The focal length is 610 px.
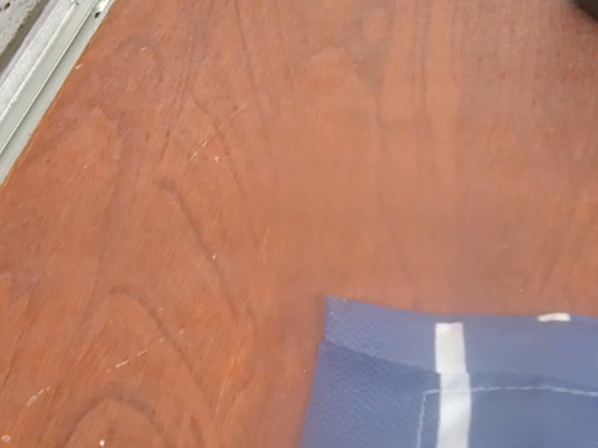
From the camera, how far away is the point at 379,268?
204mm

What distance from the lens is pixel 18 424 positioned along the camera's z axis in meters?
0.189

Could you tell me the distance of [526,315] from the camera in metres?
0.183

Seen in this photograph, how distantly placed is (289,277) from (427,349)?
52 mm

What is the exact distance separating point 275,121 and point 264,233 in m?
0.059

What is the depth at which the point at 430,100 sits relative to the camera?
0.254 m

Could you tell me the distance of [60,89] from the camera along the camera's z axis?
1.017 ft

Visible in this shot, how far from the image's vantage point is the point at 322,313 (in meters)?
0.196

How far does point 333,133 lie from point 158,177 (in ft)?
0.241

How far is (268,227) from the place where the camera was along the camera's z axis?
0.224m

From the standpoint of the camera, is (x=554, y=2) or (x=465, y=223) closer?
(x=465, y=223)

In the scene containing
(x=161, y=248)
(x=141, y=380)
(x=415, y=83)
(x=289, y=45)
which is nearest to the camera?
(x=141, y=380)

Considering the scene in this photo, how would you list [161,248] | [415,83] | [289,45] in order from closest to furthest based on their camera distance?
[161,248] → [415,83] → [289,45]

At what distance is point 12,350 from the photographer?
20.9cm

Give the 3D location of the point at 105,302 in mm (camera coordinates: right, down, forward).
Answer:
(-69, 27, 216)

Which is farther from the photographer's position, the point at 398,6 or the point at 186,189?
the point at 398,6

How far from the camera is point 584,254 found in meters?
0.194

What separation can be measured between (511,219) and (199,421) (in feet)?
0.390

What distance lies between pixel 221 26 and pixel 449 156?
149 mm

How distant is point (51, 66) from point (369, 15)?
183 millimetres

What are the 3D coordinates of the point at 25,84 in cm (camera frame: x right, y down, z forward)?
(-16.2, -7.5, 36.7)

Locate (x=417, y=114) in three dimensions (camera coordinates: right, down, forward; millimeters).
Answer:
(47, -40, 250)

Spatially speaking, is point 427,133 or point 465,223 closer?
point 465,223
